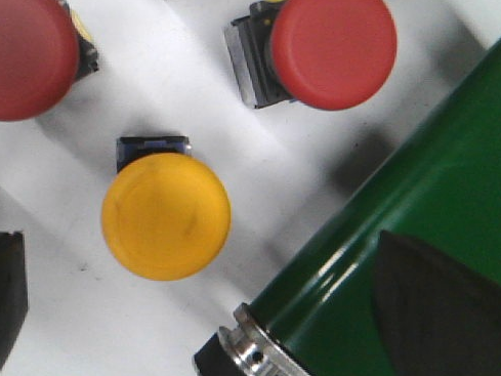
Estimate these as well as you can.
To pick up the yellow button at (165, 217), how wide is it across? Round it. Answer: Around 4 centimetres, I'd say.
What's the length of the vector from the yellow button at (165, 217) to the red button at (1, 41)? Round it. Answer: I'd say 7 centimetres.
What's the camera's distance to the red button at (1, 41)? Round it. Answer: That's 13 centimetres.
